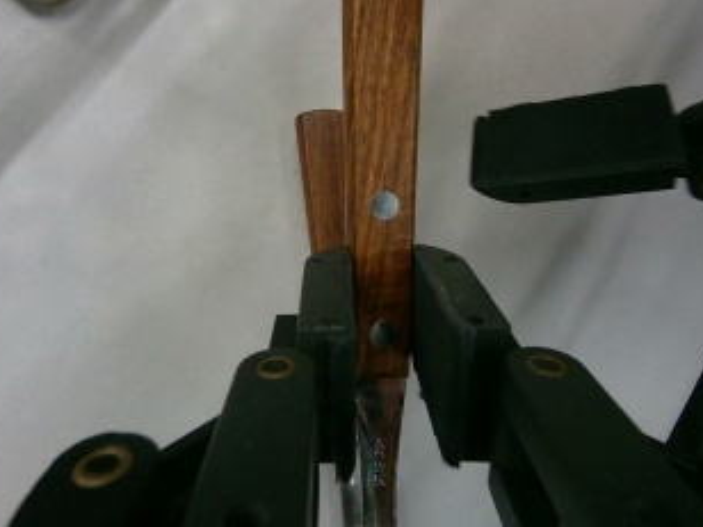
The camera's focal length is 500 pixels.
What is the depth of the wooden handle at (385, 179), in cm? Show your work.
True size ~ 1.1 cm
Edge pixels: (348, 179), (414, 179)
Size in pixels = 414 - 348 = 66 px
Distance from the camera = focal length * true size / size in pixels = 500 * 1.1 / 66 = 8.3 cm
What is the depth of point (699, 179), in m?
0.097
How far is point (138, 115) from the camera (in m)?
0.155
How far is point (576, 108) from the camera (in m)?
0.110
